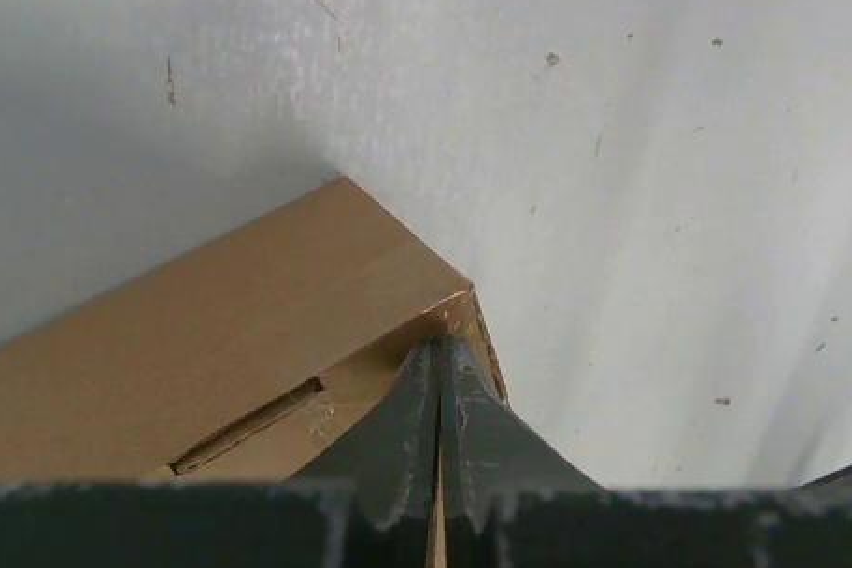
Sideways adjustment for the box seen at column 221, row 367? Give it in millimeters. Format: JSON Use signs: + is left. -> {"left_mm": 42}
